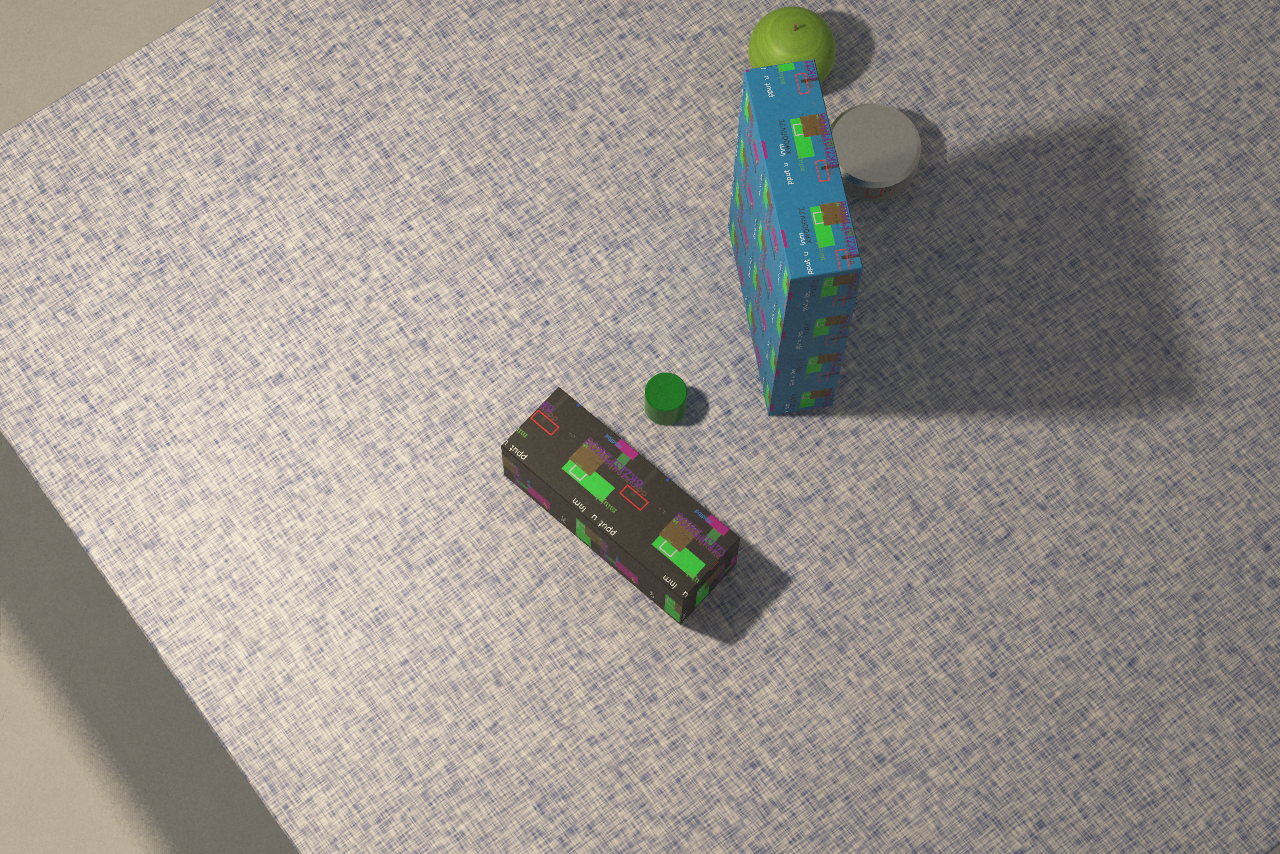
Query: What is the depth value of the box located at x=620, y=505? Report lengths in m.
Result: 2.11 m
Query: How far away from the viewer does the cylinder located at x=665, y=398 sit? Report lengths in m.
Result: 2.19 m
Query: Let me know the depth of the can located at x=876, y=151. Report lengths in m.
Result: 2.27 m
Query: What's the depth of the spot at x=1087, y=368 in this frame? Report lengths in m.
Result: 2.24 m
